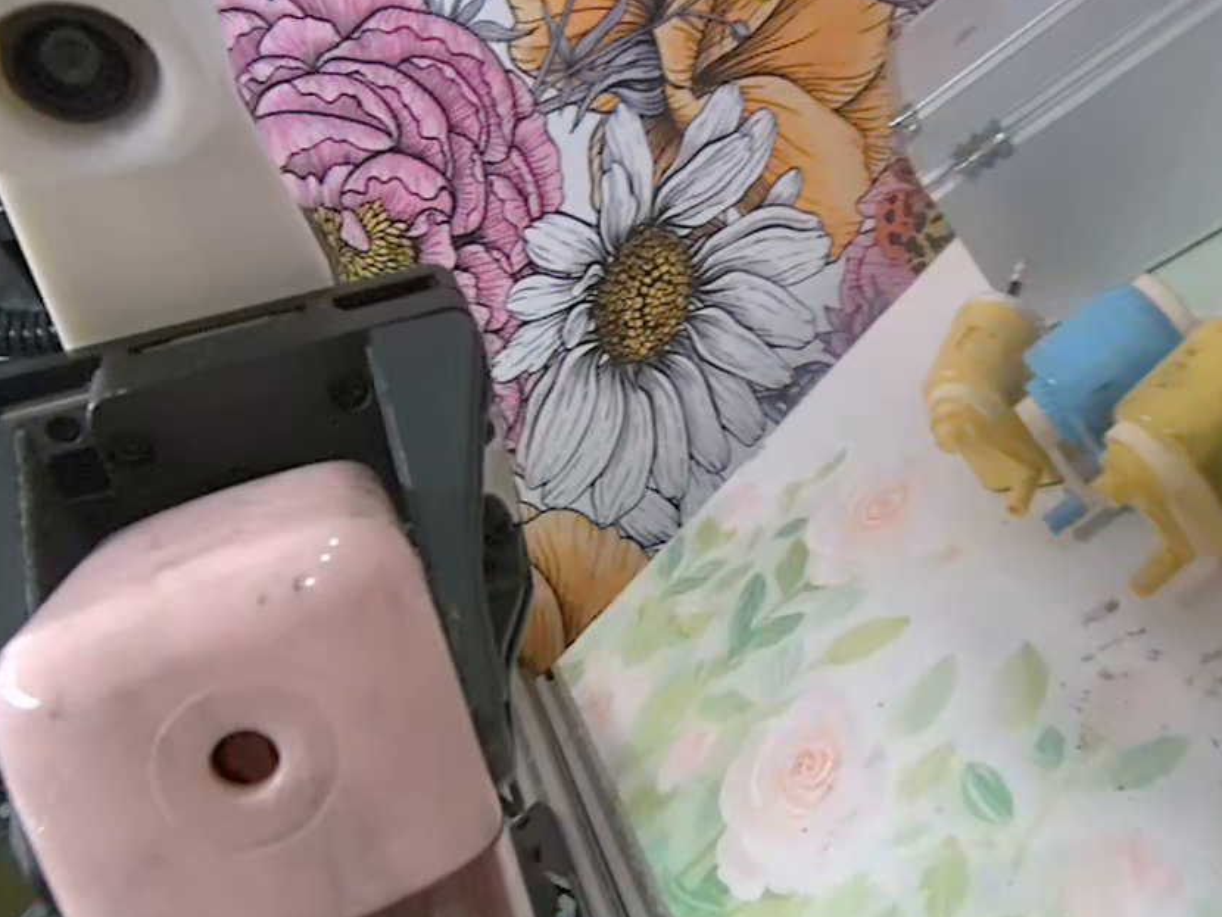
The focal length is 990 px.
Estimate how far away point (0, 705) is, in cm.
11.8
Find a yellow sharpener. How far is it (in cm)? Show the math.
Location: (1187, 417)
Edges: (1182, 567), (1206, 319)
Span in pixels = √((1206 − 1182)² + (567 − 319)²) = 249 px
True span ≈ 9.5 cm
Depth = focal length × true span ÷ span in pixels = 990 × 9.5 ÷ 249 = 37.8 cm
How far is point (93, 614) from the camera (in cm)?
12.1
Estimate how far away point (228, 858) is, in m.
0.12
